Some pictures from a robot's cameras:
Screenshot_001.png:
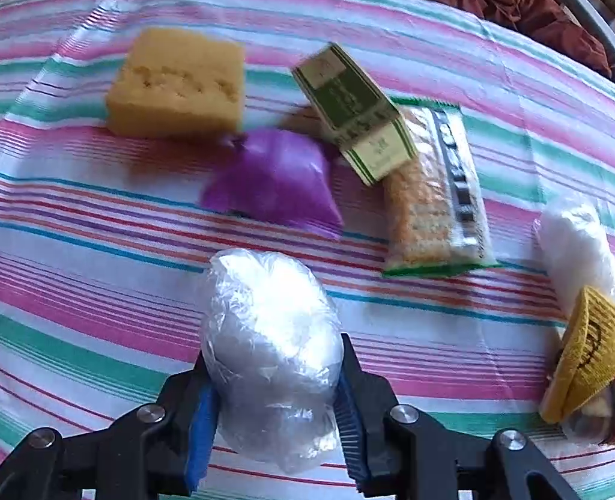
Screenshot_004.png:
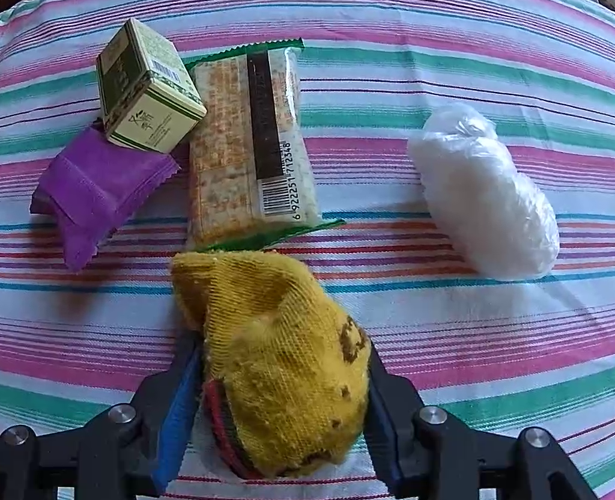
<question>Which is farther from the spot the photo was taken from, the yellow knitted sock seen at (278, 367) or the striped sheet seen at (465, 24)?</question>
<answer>striped sheet</answer>
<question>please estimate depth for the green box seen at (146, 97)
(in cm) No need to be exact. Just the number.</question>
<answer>11</answer>
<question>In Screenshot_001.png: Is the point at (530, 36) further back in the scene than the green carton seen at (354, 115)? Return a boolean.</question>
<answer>true</answer>
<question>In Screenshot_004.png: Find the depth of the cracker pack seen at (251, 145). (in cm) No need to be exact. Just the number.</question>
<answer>13</answer>
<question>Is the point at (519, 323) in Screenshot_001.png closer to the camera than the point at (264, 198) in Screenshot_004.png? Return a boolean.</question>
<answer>false</answer>
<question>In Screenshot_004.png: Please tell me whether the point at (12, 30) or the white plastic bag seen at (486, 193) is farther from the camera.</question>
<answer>point at (12, 30)</answer>
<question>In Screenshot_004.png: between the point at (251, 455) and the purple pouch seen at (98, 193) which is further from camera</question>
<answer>purple pouch seen at (98, 193)</answer>
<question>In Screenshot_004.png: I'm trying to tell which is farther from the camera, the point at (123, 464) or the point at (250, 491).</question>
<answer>point at (250, 491)</answer>
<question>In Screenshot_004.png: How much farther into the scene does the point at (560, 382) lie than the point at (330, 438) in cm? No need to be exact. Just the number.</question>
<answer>4</answer>
